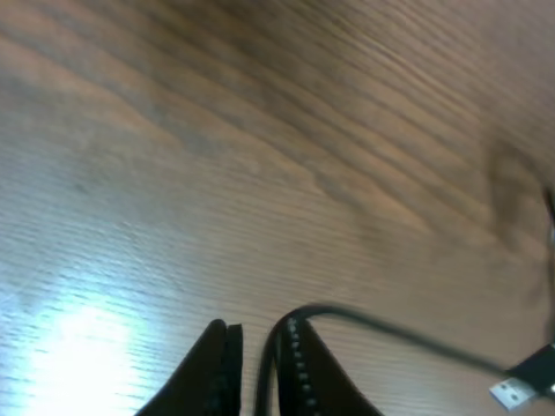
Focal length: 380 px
how far away is the point at (319, 23) from the camera in this shot
Give it in centimeters. -> 20.2
how far away is the point at (335, 202) from the camera in this shot
Give it in centimeters. -> 23.1
how far away is the point at (428, 385) from the camera in this shot
Give it in centimeters. -> 30.2
how far away is the point at (46, 387) from the camera in this shot
Give it in centimeters. -> 19.1
how far away is the point at (43, 200) from the camera in this shot
Give it in centimeters. -> 17.1
